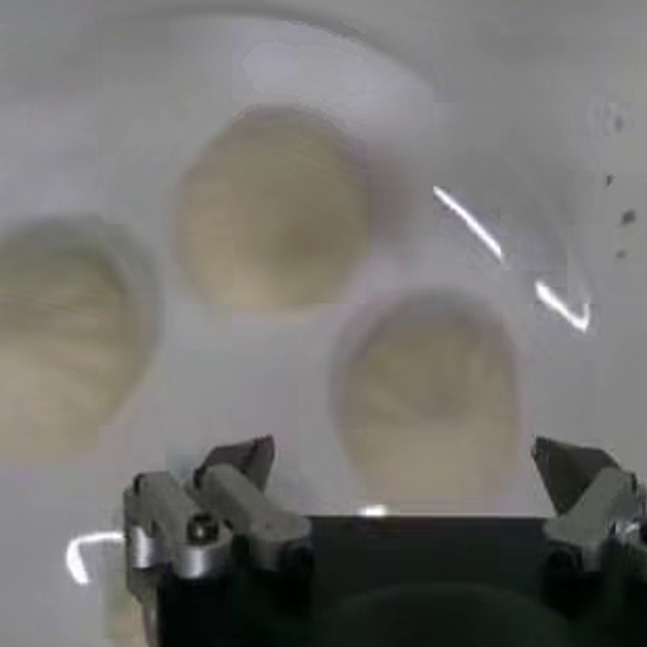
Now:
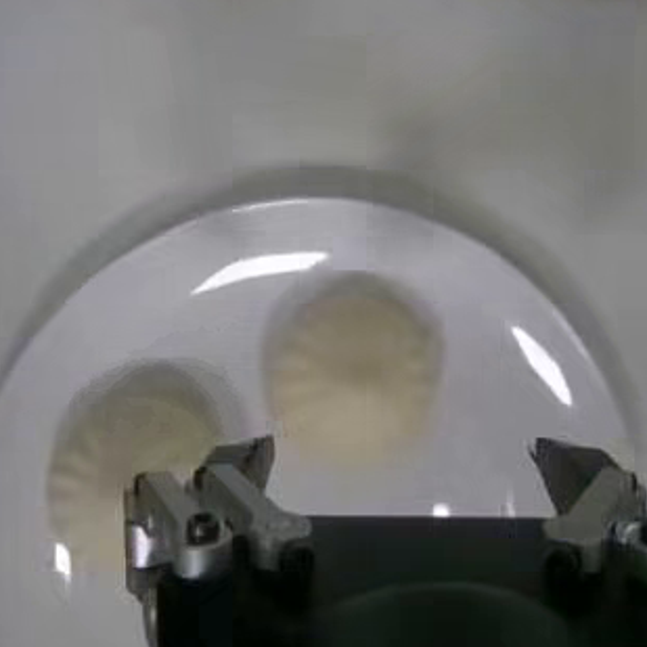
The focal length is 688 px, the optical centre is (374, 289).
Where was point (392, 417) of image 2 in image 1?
[320, 265]
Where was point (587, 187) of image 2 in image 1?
[504, 16]
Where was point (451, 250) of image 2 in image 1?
[366, 74]
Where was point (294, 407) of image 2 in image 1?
[208, 261]
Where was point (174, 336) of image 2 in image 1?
[62, 186]
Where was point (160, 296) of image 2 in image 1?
[40, 139]
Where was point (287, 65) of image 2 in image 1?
out of view
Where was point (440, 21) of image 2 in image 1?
out of view
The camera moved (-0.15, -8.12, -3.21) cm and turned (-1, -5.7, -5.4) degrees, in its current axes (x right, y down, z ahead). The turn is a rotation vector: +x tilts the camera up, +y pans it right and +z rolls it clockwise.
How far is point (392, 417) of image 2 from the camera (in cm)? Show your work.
In image 1: (320, 265)
Lens distortion: small
Corrected for the turn = (320, 265) rotated by (1, 5.7, 5.4) degrees = (392, 251)
Disparity in y = 251 − 417 = -166 px
Pixels from centre = 251 − 289 = -38 px
Depth = (focal length × move down − pixels from centre × move ahead) ÷ disparity = (688 × (-8.12) − (-38) × (-3.21)) ÷ (-166) = (-5586.56 − 121.98) ÷ (-166) = -5708.54 ÷ (-166) = 34.4 cm
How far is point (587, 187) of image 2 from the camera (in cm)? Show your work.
In image 1: (504, 16)
Lens distortion: small
Corrected for the turn = (504, 16) rotated by (1, 5.7, 5.4) degrees = (604, 12)
Disparity in y = 12 − 187 = -175 px
Pixels from centre = 12 − 289 = -277 px
Depth = (focal length × move down − pixels from centre × move ahead) ÷ disparity = (688 × (-8.12) − (-277) × (-3.21)) ÷ (-175) = (-5586.56 − 889.17) ÷ (-175) = -6475.73 ÷ (-175) = 37.0 cm
